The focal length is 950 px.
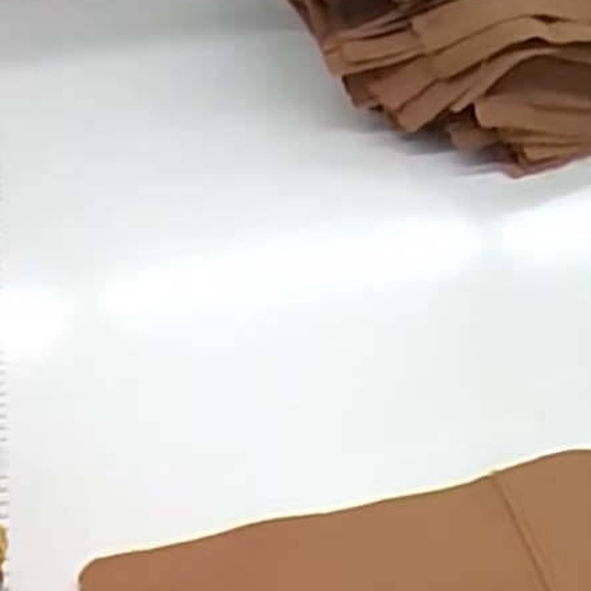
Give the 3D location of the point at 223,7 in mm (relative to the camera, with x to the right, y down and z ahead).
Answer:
(-41, -165, 540)

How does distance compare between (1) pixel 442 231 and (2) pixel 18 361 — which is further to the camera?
(2) pixel 18 361

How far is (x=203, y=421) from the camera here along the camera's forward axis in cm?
52.1

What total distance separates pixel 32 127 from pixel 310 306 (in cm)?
16.2

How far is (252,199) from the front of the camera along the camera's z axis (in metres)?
0.47

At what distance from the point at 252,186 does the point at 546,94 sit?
0.15 metres

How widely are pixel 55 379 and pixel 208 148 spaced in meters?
0.15

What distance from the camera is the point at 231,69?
478 millimetres

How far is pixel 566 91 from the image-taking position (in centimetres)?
43.5

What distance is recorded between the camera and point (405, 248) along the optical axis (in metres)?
0.47

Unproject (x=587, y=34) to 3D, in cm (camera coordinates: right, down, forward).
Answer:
(13.7, -12.2, 43.4)

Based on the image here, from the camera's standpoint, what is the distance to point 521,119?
0.43 metres

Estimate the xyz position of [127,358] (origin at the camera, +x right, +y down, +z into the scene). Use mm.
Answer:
(-88, 33, 510)

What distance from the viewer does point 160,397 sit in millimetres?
517

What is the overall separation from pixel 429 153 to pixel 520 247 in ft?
0.21

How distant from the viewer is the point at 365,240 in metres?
0.47

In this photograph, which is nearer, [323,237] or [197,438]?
[323,237]

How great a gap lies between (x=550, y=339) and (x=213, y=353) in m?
0.18

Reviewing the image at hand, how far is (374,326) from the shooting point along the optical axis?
49.1cm

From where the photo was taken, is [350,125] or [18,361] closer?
[350,125]

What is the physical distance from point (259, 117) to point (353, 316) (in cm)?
11.2
